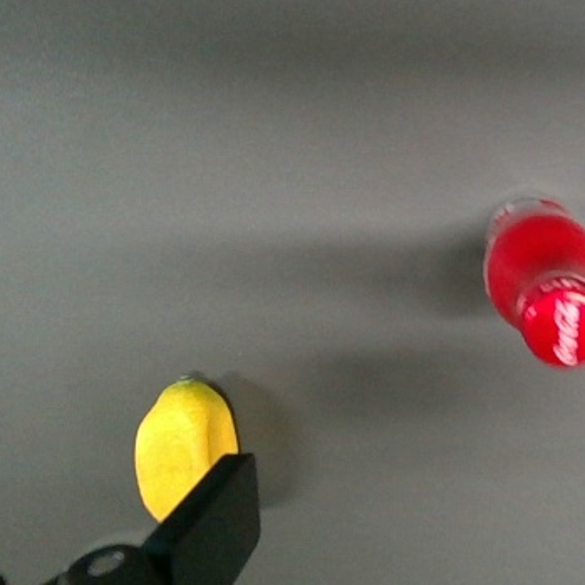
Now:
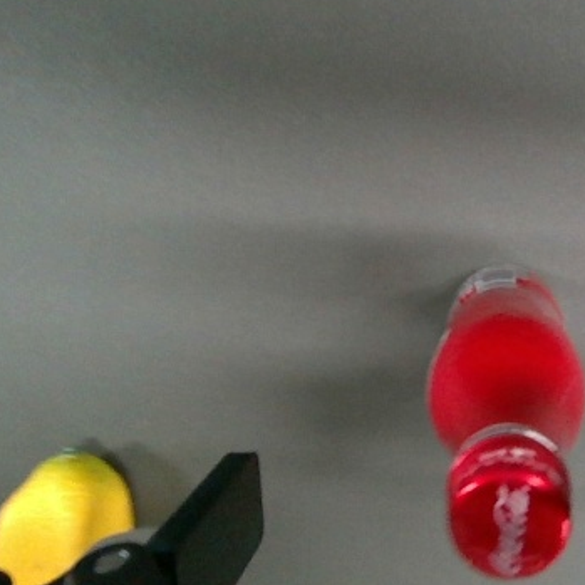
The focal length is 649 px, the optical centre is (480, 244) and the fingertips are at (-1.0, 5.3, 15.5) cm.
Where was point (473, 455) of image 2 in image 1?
[535, 289]
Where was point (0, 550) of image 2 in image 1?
[144, 456]
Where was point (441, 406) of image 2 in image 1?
[499, 280]
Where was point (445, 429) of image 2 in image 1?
[504, 293]
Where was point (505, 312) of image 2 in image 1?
[534, 215]
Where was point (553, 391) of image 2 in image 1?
[583, 256]
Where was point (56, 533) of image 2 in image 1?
[185, 441]
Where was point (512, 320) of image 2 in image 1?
[545, 218]
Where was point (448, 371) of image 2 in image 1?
[500, 257]
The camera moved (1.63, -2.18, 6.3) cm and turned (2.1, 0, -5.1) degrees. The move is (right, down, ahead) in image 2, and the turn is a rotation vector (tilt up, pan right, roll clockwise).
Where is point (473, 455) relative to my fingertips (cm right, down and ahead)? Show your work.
Match in image 1: (535, 289)
Lens distortion: small
With the camera's turn undone = (535, 289) rotated by (-2.1, 0, 5.1) degrees = (530, 318)
Shift in y = 318 - 455 = -137 px
Pixels from centre = 318 - 244 = 74 px
Depth = (focal length * move down - pixels from centre * move ahead) / shift = (649 * (-2.18) - 74 * 6.3) / (-137) = (-1414.82 - 466.2) / (-137) = -1881.02 / (-137) = 13.7 cm
Right of the camera = (x - centre x) * depth / focal length = (473 - 480) * 13.7 / 649 = -0.1 cm
Down from the camera = (y - centre y) * depth / focal length = (455 - 244) * 13.7 / 649 = 4.5 cm
From the fingertips = (right, down, depth) - fingertips = (-0.1, 4.5, 13.7) - (-1.0, 5.3, 15.5) = (0.9, -0.8, -1.8) cm
Is that point where the fingertips would close? maybe
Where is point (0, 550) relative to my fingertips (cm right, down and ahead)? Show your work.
Match in image 1: (144, 456)
Lens distortion: small
With the camera's turn undone = (144, 456) rotated by (-2.1, 0, 5.1) degrees = (121, 451)
Shift in x = 121 - 0 = 121 px
Pixels from centre = 121 - 480 = -359 px
Depth = (focal length * move right - pixels from centre * move ahead) / shift = (649 * 1.63 - (-359) * 6.3) / 121 = (1057.87 - (-2261.7)) / 121 = 3319.57 / 121 = 27.4 cm
Right of the camera: about -20.5 cm
Down from the camera: about 13.1 cm
From the fingertips = (right, down, depth) - fingertips = (-20.5, 13.1, 27.4) - (-1.0, 5.3, 15.5) = (-19.5, 7.8, 11.9) cm
Is that point where the fingertips would close? no
